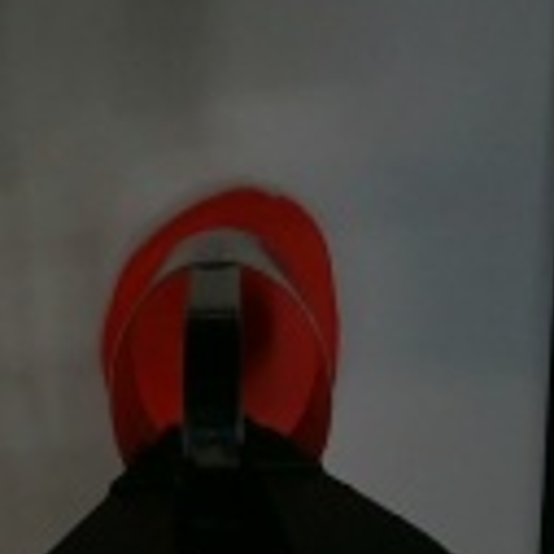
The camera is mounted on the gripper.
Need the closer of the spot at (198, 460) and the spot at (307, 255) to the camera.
The spot at (198, 460).
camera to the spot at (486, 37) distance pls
25.2 cm.
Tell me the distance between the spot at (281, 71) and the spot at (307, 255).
4.8 cm.
